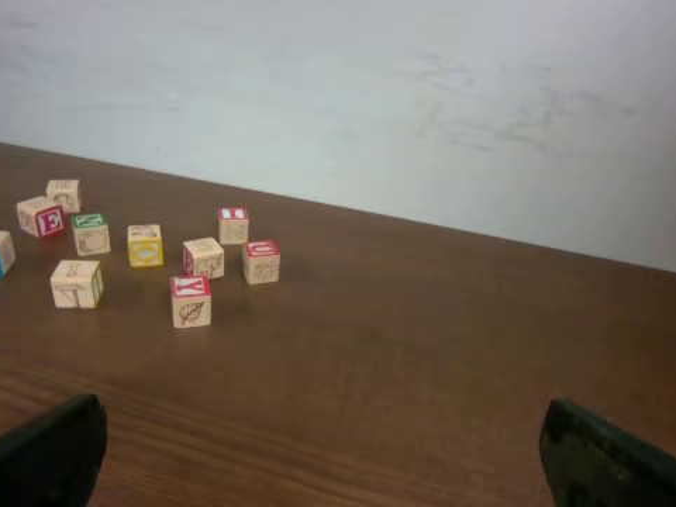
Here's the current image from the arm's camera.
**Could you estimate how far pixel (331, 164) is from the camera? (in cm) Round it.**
Approx. 61 centimetres.

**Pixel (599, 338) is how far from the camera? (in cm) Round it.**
Approx. 45 centimetres.

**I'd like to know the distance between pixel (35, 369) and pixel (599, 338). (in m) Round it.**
Approx. 0.48 metres.

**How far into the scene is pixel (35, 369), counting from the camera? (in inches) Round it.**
Approx. 12 inches.

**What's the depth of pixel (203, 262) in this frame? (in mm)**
Approx. 420 millimetres.

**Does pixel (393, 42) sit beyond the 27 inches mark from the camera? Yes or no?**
No.

